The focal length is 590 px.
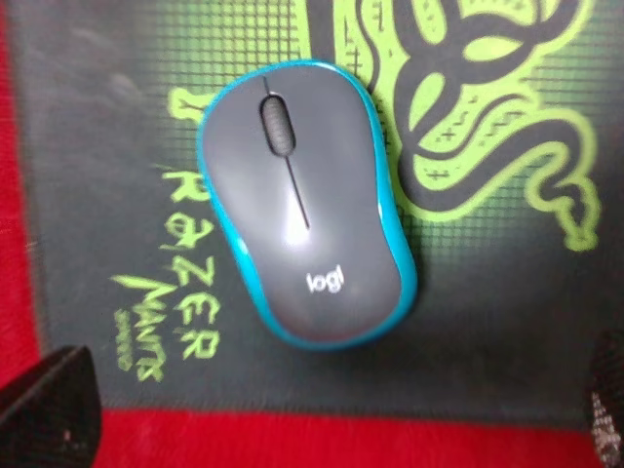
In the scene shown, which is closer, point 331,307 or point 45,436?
point 45,436

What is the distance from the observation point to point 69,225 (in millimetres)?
212

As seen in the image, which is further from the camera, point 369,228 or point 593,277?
point 593,277

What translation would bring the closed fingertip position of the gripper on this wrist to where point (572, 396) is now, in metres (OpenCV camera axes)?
(0.040, -0.003, -0.022)

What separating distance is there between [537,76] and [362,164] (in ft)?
0.226

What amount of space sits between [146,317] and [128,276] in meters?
0.017

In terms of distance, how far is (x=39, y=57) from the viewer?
0.196 m

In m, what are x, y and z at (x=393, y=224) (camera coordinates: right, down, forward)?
(0.023, -0.004, 0.180)

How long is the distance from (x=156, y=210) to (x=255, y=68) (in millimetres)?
60

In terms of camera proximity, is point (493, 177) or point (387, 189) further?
point (493, 177)

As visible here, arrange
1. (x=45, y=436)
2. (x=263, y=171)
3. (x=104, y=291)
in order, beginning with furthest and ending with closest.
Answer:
(x=104, y=291)
(x=263, y=171)
(x=45, y=436)

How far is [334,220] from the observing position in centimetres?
17.4

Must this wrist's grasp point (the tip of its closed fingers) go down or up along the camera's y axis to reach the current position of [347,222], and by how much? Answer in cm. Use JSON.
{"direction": "up", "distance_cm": 3.4}

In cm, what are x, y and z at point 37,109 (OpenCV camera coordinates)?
(-9.4, -4.3, 20.1)

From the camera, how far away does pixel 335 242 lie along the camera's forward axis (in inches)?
6.87

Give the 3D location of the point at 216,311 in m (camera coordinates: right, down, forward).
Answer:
(-0.037, 0.027, 0.219)

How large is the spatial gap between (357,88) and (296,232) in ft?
0.158

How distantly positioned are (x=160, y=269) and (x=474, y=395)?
127 millimetres

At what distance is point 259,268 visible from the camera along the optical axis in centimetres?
18.2

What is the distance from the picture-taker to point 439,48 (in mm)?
192

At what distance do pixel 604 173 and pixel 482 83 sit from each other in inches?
2.07

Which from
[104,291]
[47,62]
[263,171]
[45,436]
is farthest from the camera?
[104,291]

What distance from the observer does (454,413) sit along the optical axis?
0.751 feet

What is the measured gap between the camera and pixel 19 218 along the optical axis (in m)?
0.213

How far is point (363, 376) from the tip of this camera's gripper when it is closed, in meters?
0.105

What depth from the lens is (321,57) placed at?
0.634 feet

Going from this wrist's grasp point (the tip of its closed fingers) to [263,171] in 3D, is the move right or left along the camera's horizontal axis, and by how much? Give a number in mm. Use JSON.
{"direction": "left", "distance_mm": 19}
